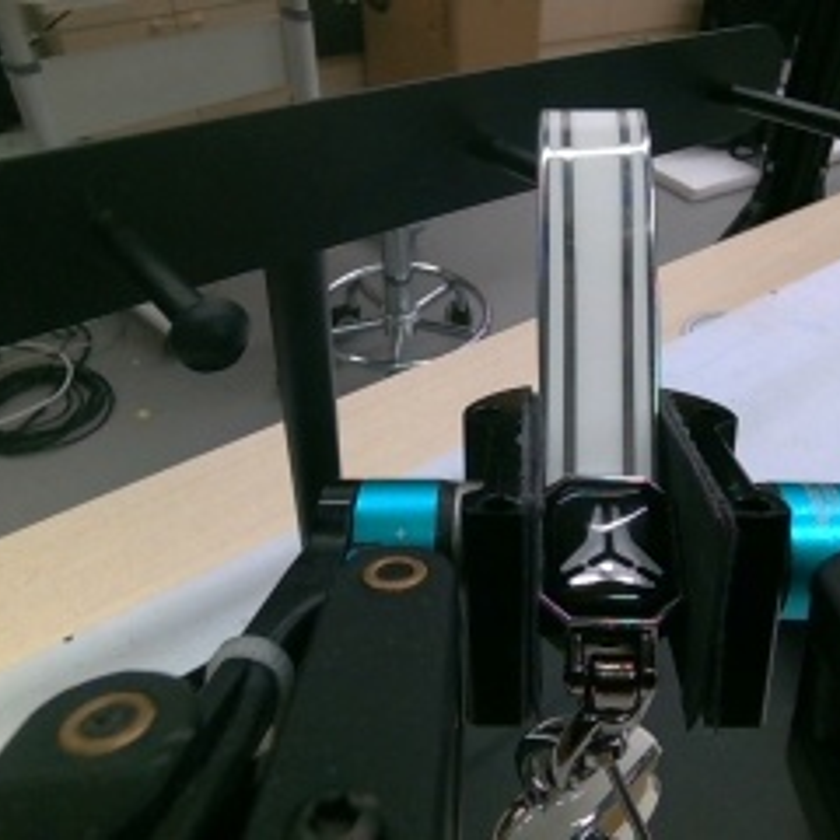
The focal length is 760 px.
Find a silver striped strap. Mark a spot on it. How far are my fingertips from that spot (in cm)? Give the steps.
Where the fingertips would meet: at (582, 470), depth: about 11.4 cm
Silver striped strap: at (596, 264), depth: about 10.3 cm
Ahead = object depth - fingertip depth = 10.3 - 11.4 = -1.1 cm
Right of the fingertips: about 0.1 cm
Down from the fingertips: about -2.9 cm
Distance = sqrt(ahead^2 + right^2 + down^2) = sqrt((-1.1)^2 + 0.1^2 + (-2.9)^2) = 3.1 cm
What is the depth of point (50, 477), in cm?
127.1
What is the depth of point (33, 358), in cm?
148.1
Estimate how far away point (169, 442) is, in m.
1.35
